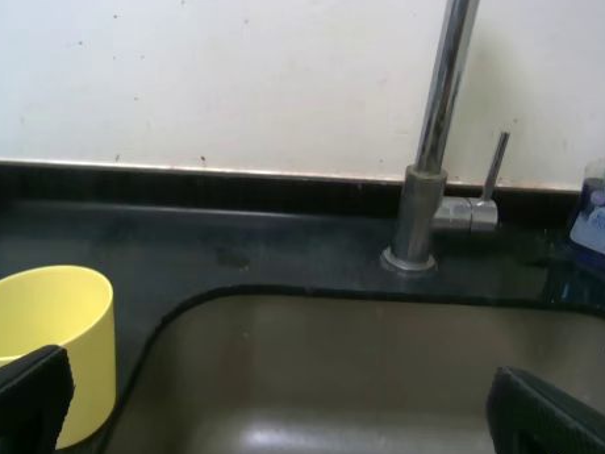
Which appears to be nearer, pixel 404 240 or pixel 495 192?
pixel 404 240

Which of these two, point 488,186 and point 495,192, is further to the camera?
point 495,192

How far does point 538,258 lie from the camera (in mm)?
428

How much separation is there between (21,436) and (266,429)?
0.291m

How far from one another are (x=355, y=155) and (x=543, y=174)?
0.211 metres

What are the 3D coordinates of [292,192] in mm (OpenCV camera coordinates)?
(-11, -38, 473)

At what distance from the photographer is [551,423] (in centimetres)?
7.7

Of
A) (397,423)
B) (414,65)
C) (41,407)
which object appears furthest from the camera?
(414,65)

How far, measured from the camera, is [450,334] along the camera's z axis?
370 mm

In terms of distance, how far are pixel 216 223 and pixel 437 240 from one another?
22.6 cm

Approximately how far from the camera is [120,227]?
435mm

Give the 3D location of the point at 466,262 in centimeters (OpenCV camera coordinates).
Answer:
(15.4, 3.4, 41.2)

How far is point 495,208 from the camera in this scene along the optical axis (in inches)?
15.20

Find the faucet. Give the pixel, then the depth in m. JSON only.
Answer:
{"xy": [438, 132], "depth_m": 0.361}

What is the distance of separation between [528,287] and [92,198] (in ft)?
1.493

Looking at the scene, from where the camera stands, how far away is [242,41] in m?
0.426

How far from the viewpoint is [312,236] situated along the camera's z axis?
438mm

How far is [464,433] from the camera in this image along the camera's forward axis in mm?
362
